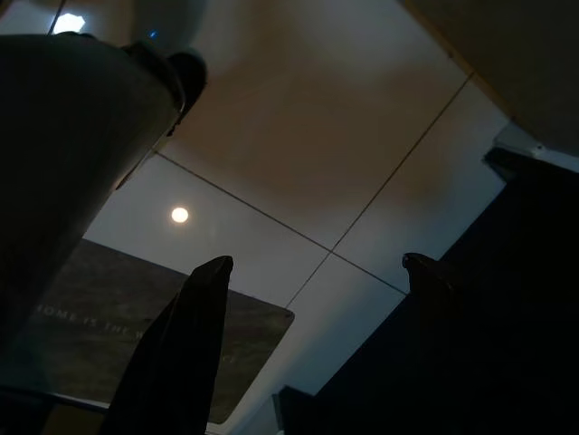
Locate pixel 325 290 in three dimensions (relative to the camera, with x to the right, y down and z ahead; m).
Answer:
(0.069, 0.176, 0.744)

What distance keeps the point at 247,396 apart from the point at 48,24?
0.788 m

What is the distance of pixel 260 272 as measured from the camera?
0.695m

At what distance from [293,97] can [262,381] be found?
61.8 centimetres

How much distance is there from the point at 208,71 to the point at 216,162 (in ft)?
0.460

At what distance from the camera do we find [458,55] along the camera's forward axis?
0.592m

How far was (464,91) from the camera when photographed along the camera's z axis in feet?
2.050

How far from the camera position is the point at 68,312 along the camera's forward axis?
653 mm

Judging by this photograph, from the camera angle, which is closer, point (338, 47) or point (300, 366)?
point (338, 47)

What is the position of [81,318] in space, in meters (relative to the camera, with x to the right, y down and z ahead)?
(-0.388, 0.212, 0.664)

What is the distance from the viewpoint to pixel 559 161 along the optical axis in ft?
1.884

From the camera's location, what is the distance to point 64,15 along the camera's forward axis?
0.487 meters

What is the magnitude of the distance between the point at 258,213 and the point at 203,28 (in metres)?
0.302

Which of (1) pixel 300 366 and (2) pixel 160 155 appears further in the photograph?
(1) pixel 300 366

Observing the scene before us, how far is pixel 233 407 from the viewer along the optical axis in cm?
82.1

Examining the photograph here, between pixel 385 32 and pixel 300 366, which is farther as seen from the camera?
pixel 300 366

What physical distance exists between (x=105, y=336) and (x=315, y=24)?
26.32 inches

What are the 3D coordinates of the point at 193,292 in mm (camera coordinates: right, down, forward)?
(-24, 21, 88)

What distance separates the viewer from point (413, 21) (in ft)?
1.831

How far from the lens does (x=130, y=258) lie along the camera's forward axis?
24.99 inches

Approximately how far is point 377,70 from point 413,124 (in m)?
0.118
